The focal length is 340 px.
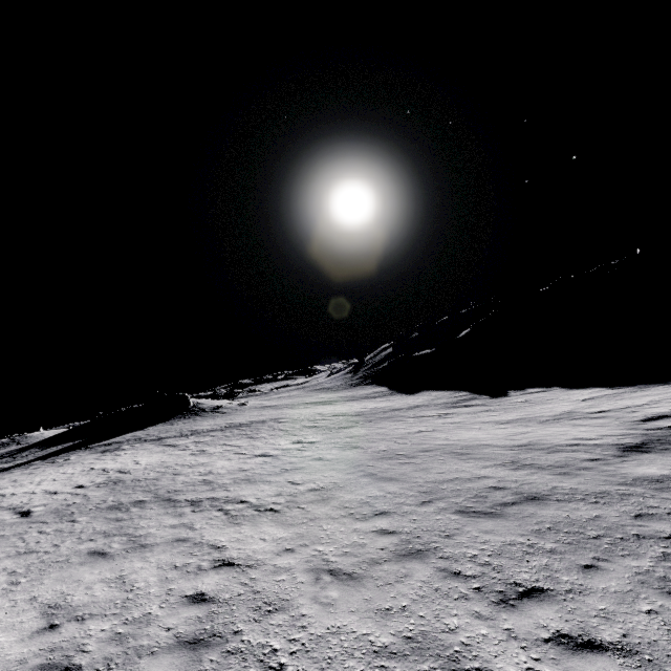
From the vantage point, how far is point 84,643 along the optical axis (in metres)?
5.20

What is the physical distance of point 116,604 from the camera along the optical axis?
6109mm

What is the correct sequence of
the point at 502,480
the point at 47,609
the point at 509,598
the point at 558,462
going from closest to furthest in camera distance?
1. the point at 509,598
2. the point at 47,609
3. the point at 502,480
4. the point at 558,462

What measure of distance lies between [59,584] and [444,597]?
7.72 metres

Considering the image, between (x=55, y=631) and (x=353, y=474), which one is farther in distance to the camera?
(x=353, y=474)

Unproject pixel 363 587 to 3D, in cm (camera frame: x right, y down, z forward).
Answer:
(50, 457, 608)

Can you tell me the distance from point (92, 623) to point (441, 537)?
6.78 m

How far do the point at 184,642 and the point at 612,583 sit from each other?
692cm

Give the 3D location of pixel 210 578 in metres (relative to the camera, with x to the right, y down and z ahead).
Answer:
(-2.51, 4.87, 6.73)

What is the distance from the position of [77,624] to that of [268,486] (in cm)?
710

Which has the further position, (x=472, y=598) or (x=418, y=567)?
(x=418, y=567)

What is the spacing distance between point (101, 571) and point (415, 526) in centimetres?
715

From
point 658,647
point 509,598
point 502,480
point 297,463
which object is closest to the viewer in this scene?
point 658,647

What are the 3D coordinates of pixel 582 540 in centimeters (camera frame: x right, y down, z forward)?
(506, 420, 688)

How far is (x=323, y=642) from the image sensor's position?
487 cm

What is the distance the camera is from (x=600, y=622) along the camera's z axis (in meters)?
4.81

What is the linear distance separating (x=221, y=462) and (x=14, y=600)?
35.8 feet

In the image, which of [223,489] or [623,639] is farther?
[223,489]

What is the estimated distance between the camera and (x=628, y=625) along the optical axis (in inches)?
185

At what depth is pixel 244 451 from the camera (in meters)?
19.6

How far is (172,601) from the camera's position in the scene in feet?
20.0

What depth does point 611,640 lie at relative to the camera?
4500 mm

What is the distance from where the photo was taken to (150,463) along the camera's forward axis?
19234 mm
